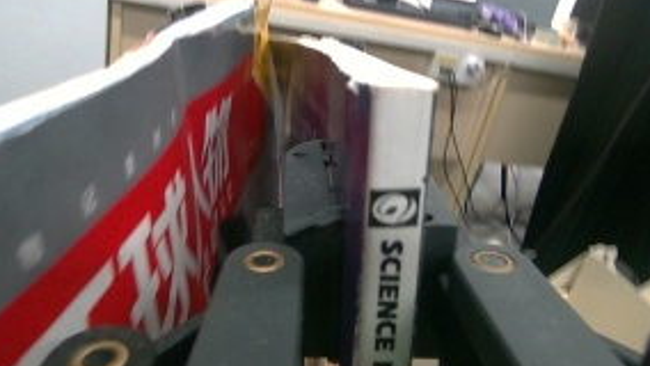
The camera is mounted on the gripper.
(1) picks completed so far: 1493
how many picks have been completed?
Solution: 1493 picks have been completed.
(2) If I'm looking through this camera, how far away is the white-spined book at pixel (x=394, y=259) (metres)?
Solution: 0.07
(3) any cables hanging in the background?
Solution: Yes, dark ones.
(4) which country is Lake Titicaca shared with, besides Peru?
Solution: Bolivia
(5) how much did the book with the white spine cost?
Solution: Can't tell from the photo.
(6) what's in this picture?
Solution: A dark gray gripper is close to a white-spined book and a red and gray cover with white characters, with a desk and hanging cables behind.
